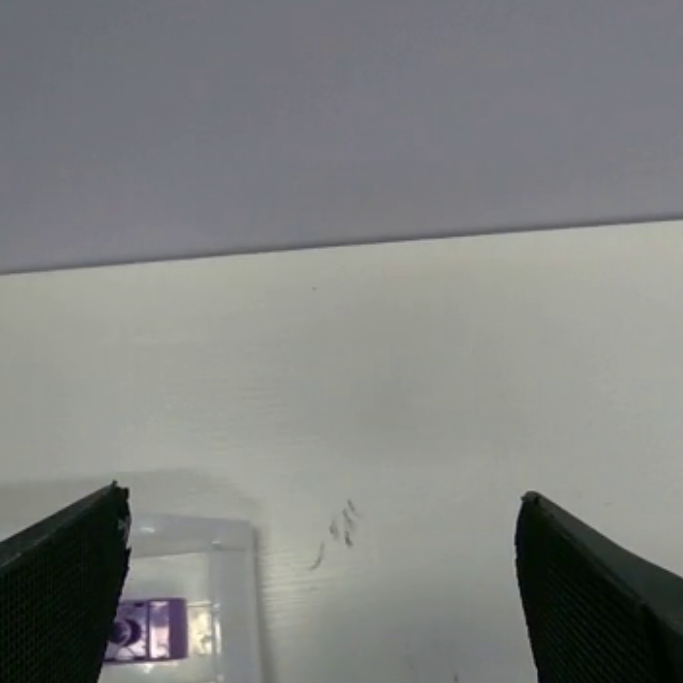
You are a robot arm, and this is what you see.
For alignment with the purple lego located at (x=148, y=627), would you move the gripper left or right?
My answer: left.
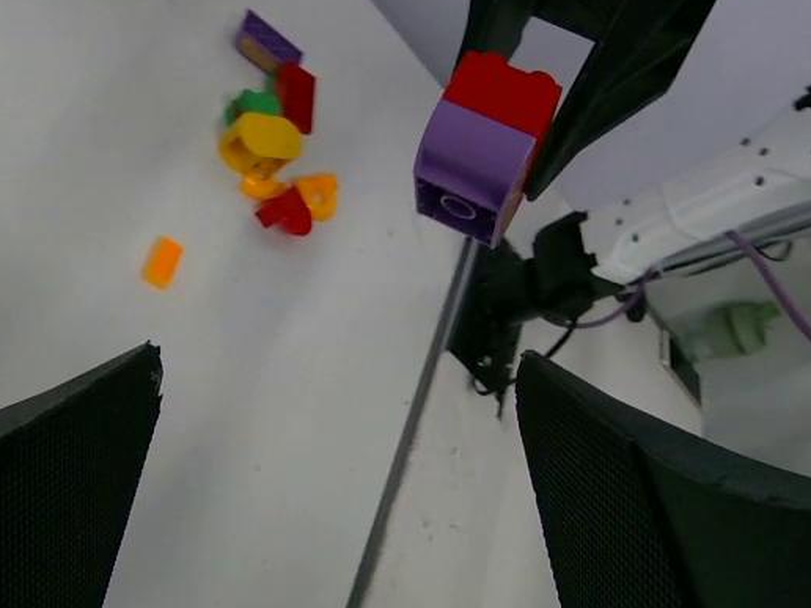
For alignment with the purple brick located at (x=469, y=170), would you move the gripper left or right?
My answer: right.
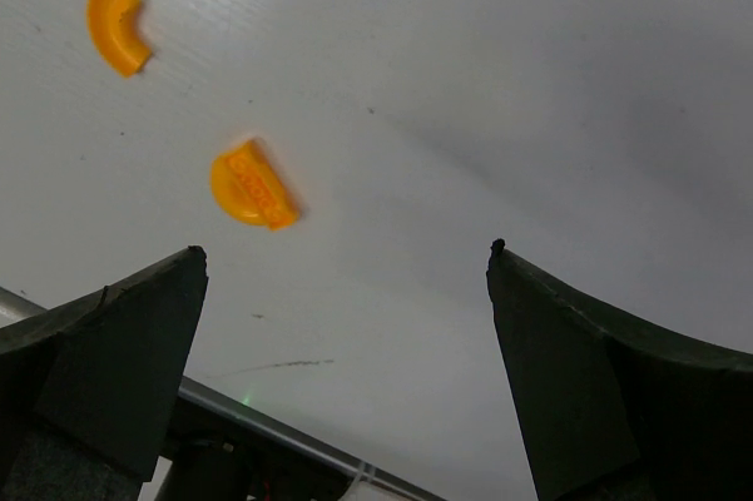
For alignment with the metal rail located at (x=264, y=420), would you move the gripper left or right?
My answer: left.
